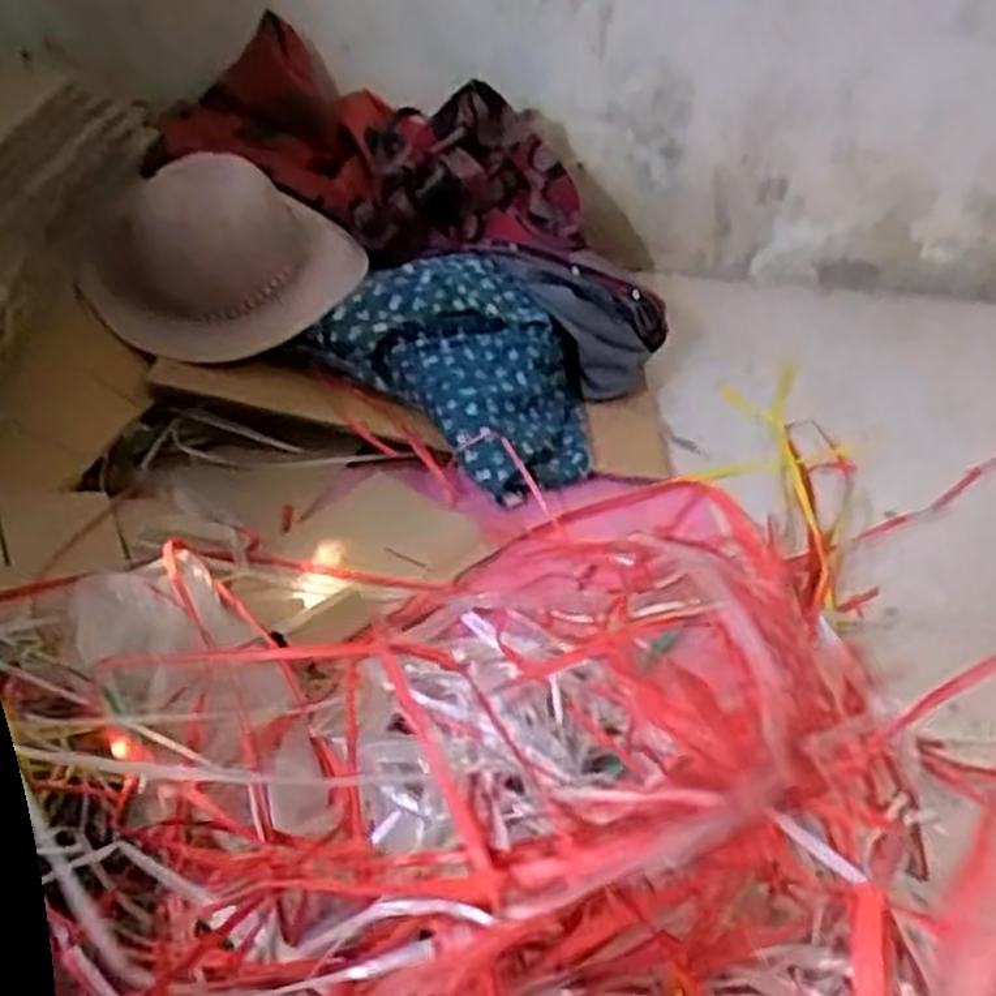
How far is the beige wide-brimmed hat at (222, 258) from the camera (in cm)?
116.2
